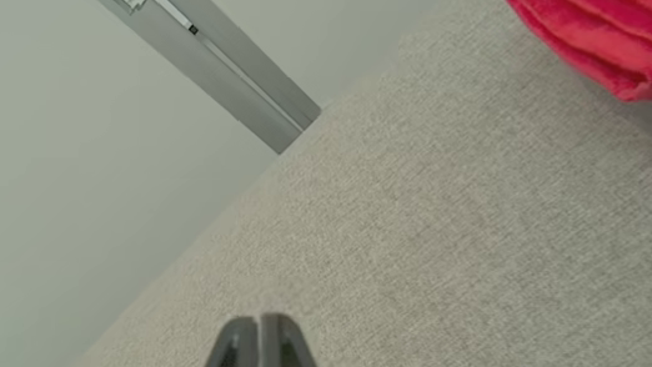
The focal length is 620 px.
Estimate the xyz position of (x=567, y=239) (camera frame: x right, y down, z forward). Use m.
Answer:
(0.076, 0.019, 0.209)

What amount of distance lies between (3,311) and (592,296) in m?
0.789

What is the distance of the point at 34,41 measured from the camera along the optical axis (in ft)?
2.083

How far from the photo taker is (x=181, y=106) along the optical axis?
0.698 meters

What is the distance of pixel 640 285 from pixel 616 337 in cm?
1.7

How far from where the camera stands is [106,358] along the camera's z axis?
1.373ft

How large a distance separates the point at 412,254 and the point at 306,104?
0.495m

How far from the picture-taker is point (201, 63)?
685 mm

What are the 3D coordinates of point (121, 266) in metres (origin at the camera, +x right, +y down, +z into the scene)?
(-0.266, 0.107, 0.776)

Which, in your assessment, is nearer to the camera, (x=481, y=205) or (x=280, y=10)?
(x=481, y=205)

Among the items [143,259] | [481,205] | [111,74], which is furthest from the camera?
[143,259]

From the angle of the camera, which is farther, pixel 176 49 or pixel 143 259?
pixel 143 259

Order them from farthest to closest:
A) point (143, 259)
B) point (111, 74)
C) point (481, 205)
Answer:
point (143, 259) > point (111, 74) > point (481, 205)

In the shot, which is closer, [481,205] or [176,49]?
[481,205]

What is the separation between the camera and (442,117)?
30.3 centimetres

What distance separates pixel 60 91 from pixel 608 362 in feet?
2.064

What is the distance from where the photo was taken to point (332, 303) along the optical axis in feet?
0.876

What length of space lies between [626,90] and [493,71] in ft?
0.334

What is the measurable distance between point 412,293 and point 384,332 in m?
0.018

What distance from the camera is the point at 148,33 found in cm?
65.8

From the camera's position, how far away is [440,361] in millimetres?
209

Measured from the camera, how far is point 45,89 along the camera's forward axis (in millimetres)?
659

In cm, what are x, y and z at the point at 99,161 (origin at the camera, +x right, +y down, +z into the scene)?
(-26.4, -2.7, 70.7)
